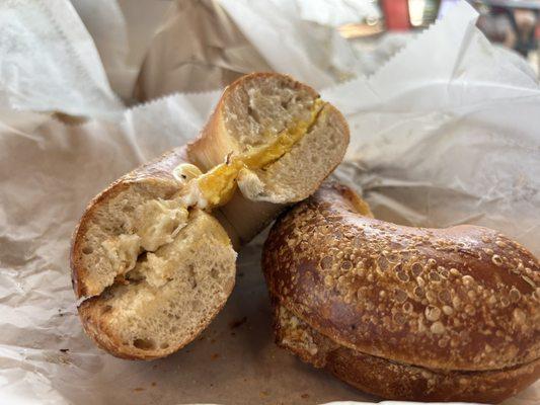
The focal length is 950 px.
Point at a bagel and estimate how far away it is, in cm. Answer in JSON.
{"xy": [199, 215], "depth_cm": 30.3}
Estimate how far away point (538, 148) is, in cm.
36.5
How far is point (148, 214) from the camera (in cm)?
29.9
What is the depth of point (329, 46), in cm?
42.4
